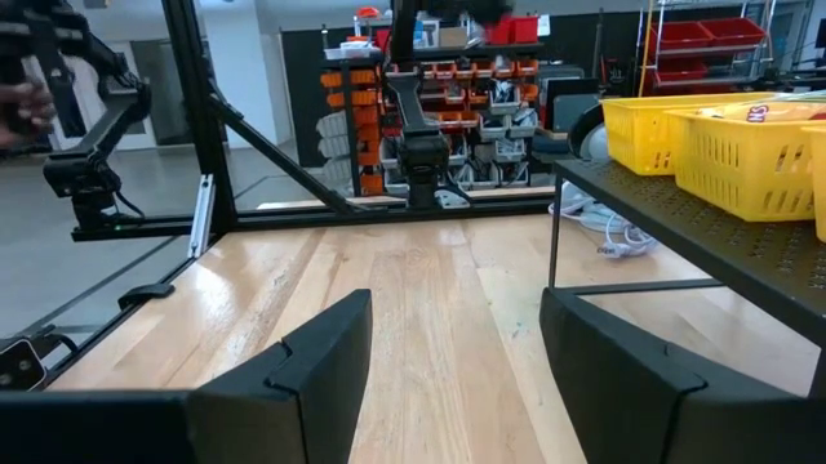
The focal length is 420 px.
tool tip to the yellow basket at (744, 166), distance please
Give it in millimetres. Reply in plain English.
Straight-line range from the fingertips to the yellow basket at (744, 166): 216 mm.
